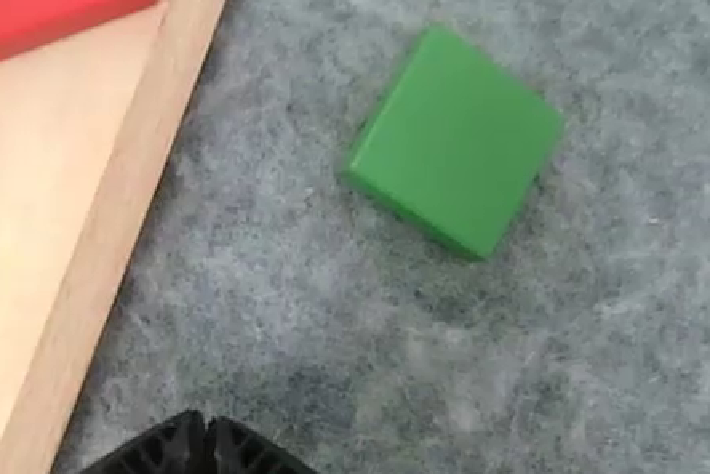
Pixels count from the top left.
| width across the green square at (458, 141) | 4 centimeters. |
